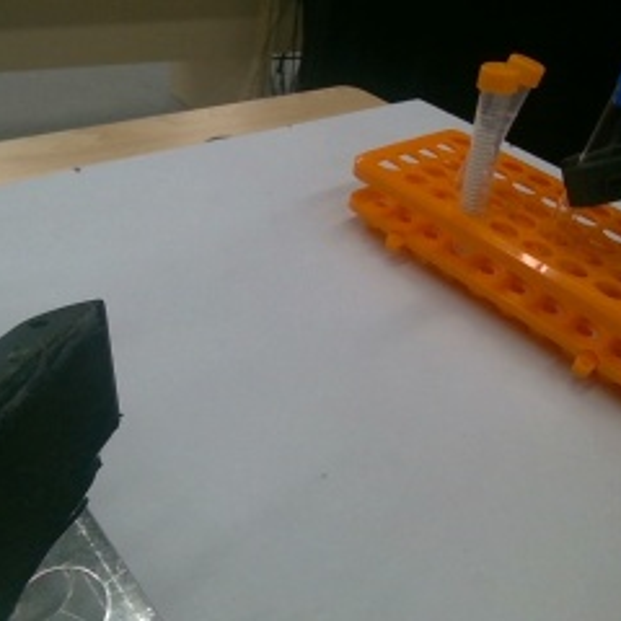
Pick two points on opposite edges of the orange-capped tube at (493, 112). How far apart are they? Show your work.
Actual size ≈ 7.7 cm
Edges: (461, 188), (518, 55)
Size in the image = √((518 - 461)² + (188 - 55)²) = 145 px
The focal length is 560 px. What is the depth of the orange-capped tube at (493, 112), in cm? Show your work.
Depth = focal length · actual size / size in the image = 560 · 7.7 / 145 = 29.7 cm
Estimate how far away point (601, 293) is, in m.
0.294
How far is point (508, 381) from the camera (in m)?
0.302
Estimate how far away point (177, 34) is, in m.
1.625
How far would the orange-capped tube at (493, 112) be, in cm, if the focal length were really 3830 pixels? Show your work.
Depth = focal length · actual size / size in the image = 3830 · 7.7 / 145 = 203.4 cm
